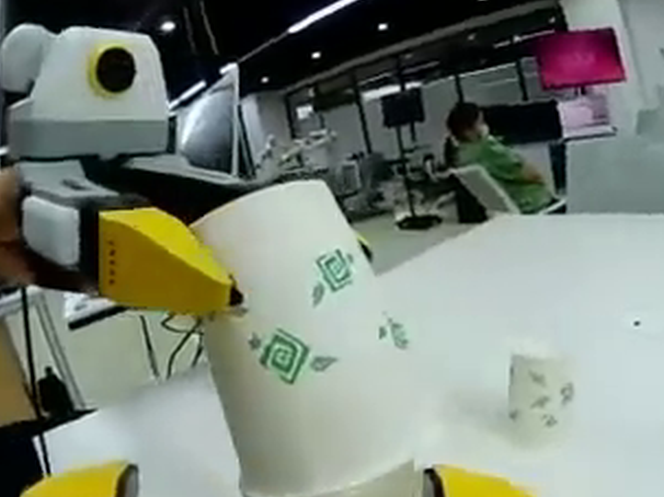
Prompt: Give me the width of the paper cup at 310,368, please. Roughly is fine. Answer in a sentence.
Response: I'd say 5 cm.

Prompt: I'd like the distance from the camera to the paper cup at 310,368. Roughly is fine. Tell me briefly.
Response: Close to 12 cm.

